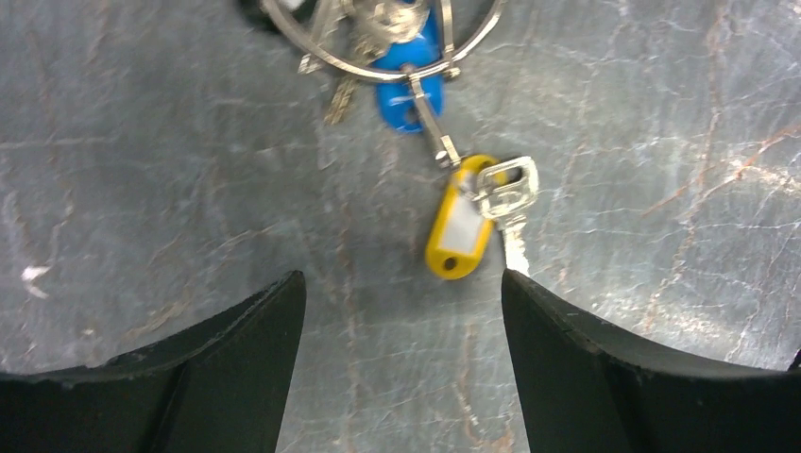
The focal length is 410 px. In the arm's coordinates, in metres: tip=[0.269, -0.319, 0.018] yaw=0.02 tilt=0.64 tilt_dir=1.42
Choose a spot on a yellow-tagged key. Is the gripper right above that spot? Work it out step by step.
Yellow-tagged key: at (463, 228)
Going straight down, the gripper lands at: (399, 270)
Gap right in the picture ~ 0.024 m
Gap up in the picture ~ 0.016 m
Picture right, in the arm's axes = (cos(yaw), sin(yaw)) = (cos(0.02), sin(0.02)) = (1.000, 0.020)
Picture up, in the arm's axes = (-sin(yaw), cos(yaw)) = (-0.020, 1.000)
Move = gap right * picture right + gap up * picture up = 0.024 * (1.000, 0.020) + 0.016 * (-0.020, 1.000) = (0.024, 0.016) m
Goal = tip + move = (0.269, -0.319) + (0.024, 0.016) = (0.293, -0.303) m
Length of the move = sqrt(0.024**2 + 0.016**2) = 0.029 m
Lined up (within 0.02 m)? 0.029 >= 0.02, so no
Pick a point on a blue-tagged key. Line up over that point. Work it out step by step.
Blue-tagged key: at (418, 52)
Going straight down, the gripper lands at: (399, 270)
Gap right in the picture ~ 0.007 m
Gap up in the picture ~ 0.077 m
Picture right, in the arm's axes = (cos(yaw), sin(yaw)) = (cos(0.02), sin(0.02)) = (1.000, 0.020)
Picture up, in the arm's axes = (-sin(yaw), cos(yaw)) = (-0.020, 1.000)
Move = gap right * picture right + gap up * picture up = 0.007 * (1.000, 0.020) + 0.077 * (-0.020, 1.000) = (0.005, 0.077) m
Goal = tip + move = (0.269, -0.319) + (0.005, 0.077) = (0.274, -0.242) m
Length of the move = sqrt(0.005**2 + 0.077**2) = 0.077 m
Lined up to begin with (within 0.02 m)? 0.077 >= 0.02, so no
